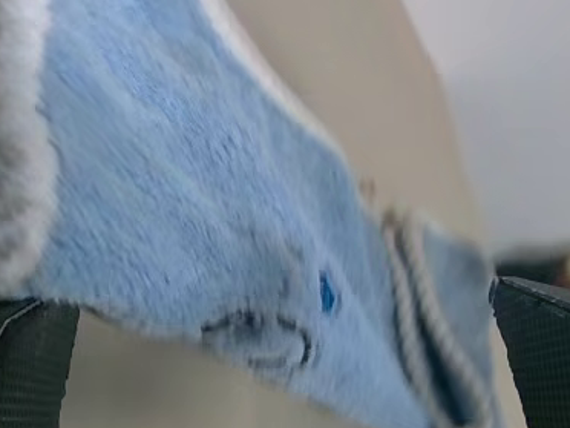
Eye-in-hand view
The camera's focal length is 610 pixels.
(1) Find out if the spot at [210, 339] is farther than 20 centimetres from the camera
Write 1 for yes and 0 for no.
Solution: 0
(2) Guess how far the spot at [86, 226] is from the lens.
Solution: Around 8.1 centimetres
(3) the spot at [507, 289] or the spot at [68, 183] nearer to camera
Solution: The spot at [68, 183]
